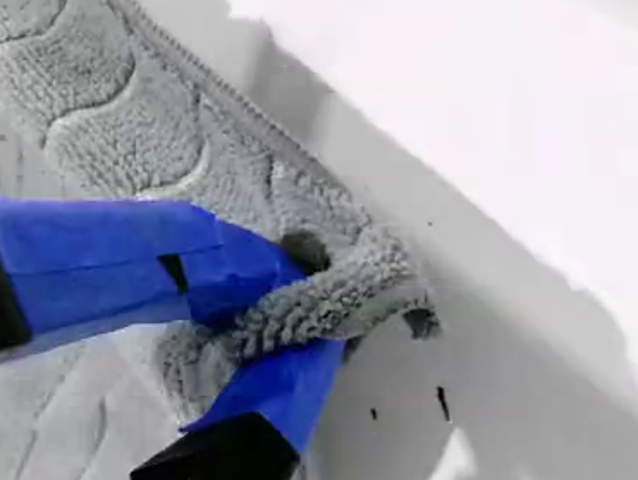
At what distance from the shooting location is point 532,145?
0.149 m

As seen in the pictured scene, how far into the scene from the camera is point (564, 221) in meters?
0.146

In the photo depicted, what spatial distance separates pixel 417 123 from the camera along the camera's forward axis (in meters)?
0.161

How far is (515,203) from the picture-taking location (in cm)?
15.1
